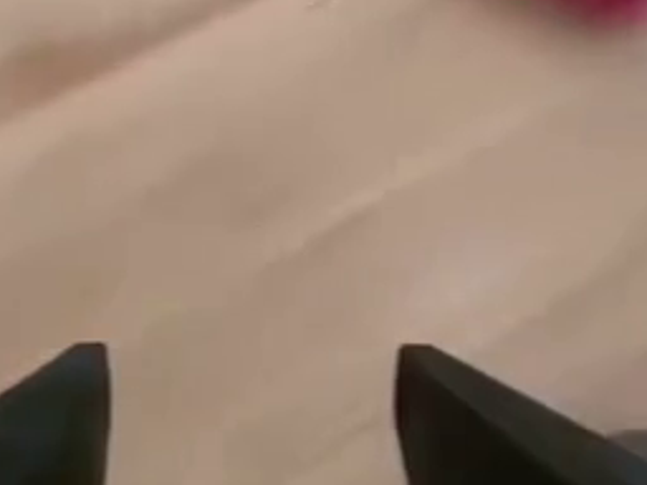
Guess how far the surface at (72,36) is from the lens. About 11.1 inches.
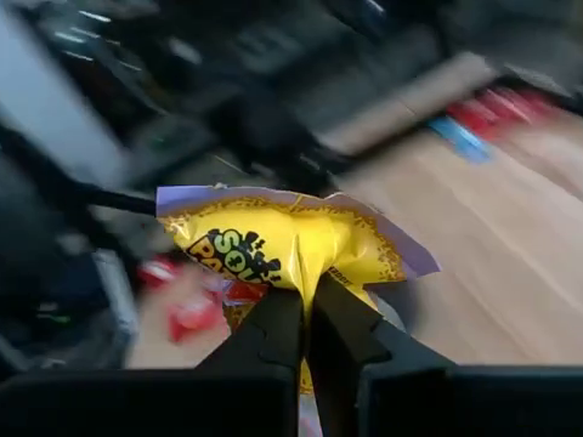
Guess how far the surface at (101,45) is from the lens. About 122.7 inches.
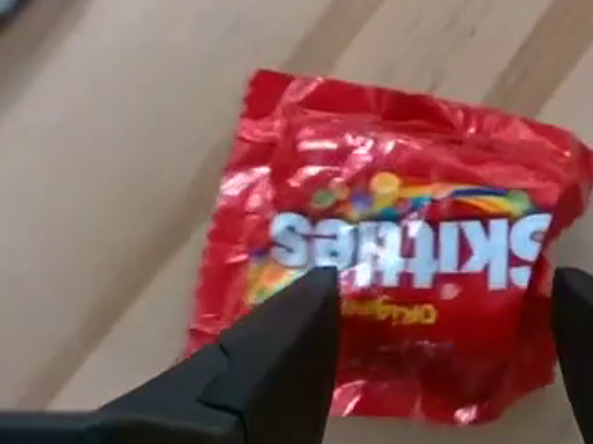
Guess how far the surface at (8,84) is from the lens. About 5.8 inches.
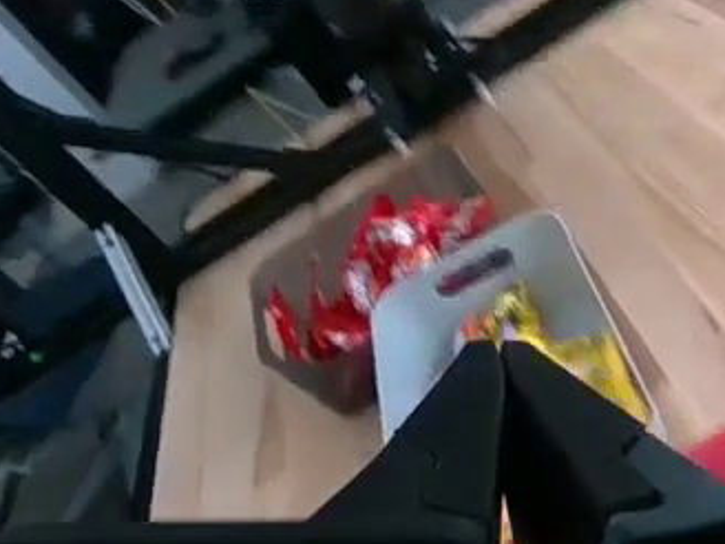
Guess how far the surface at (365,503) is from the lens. About 2.4 inches.
